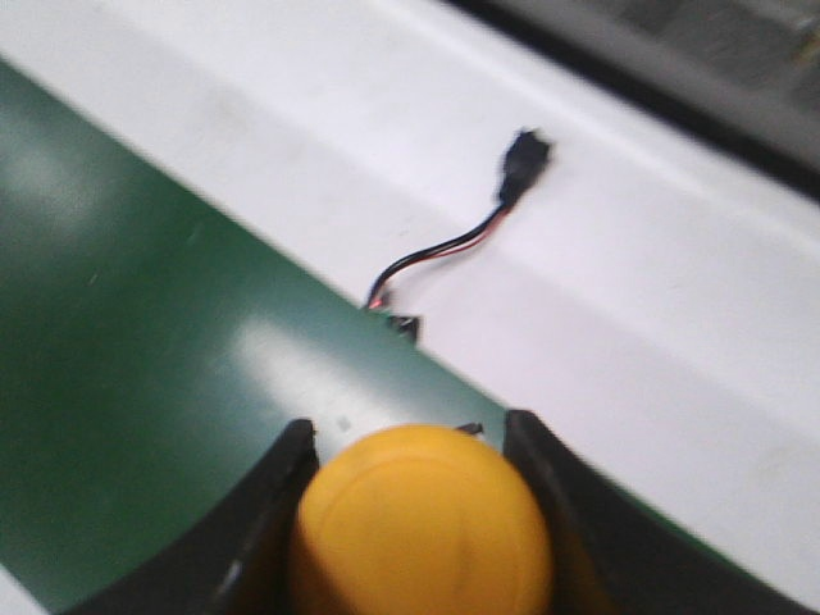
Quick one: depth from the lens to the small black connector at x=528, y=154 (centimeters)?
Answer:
31.7 cm
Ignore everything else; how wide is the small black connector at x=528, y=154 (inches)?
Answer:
0.8 in
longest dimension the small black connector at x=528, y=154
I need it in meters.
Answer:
0.037 m
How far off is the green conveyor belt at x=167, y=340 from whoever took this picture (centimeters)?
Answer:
24.7 cm
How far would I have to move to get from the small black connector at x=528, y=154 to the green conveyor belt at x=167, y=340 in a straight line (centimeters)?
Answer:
19.1 cm
